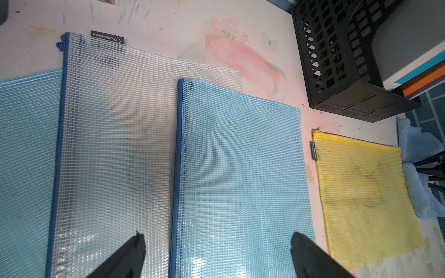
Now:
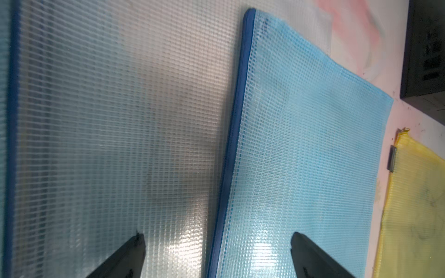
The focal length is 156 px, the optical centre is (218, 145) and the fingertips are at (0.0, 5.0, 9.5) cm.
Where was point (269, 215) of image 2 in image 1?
[215, 195]
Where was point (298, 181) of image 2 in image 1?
[234, 171]
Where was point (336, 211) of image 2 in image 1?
[273, 190]
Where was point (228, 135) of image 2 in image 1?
[176, 147]
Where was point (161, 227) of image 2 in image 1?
[139, 205]
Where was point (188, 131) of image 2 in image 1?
[151, 147]
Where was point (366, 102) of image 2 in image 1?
[279, 114]
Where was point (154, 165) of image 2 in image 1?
[132, 168]
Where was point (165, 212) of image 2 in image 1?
[140, 196]
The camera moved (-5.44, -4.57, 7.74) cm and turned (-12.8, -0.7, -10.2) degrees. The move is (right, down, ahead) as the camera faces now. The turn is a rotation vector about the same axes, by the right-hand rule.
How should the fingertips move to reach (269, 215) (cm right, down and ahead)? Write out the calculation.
Match in image 1: (215, 195)
Lens distortion: small
Corrected for the turn = (215, 195) rotated by (12.8, 0.7, 10.2) degrees = (212, 158)
Disparity in x = 212 - 269 = -57 px
Pixels from centre = 212 - 218 = -6 px
Depth = (focal length · move right - pixels from centre · move ahead) / disparity = (156 · (-5.44) - (-6) · 7.74) / (-57) = (-848.64 - (-46.44)) / (-57) = -802.2 / (-57) = 14.1 cm
Right of the camera ≈ 4.6 cm
Down from the camera ≈ 5.9 cm
Offset = (right, down, depth) - fingertips = (4.6, 5.9, 14.1) - (0.0, 5.0, 9.5) = (4.6, 0.9, 4.6) cm
Would the fingertips close on that exact spot? no
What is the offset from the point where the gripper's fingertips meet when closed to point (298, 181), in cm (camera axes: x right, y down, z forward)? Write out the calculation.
Match in image 1: (234, 171)
Lens distortion: small
Corrected for the turn = (234, 171) rotated by (12.8, 0.7, 10.2) degrees = (234, 139)
Disparity in x = 234 - 298 = -64 px
Pixels from centre = 234 - 218 = 16 px
Depth = (focal length · move right - pixels from centre · move ahead) / disparity = (156 · (-5.44) - 16 · 7.74) / (-64) = (-848.64 - 123.84) / (-64) = -972.48 / (-64) = 15.2 cm
Right of the camera ≈ 7.8 cm
Down from the camera ≈ 3.3 cm
Offset = (right, down, depth) - fingertips = (7.8, 3.3, 15.2) - (0.0, 5.0, 9.5) = (7.8, -1.7, 5.7) cm
Would the fingertips close on that exact spot? no
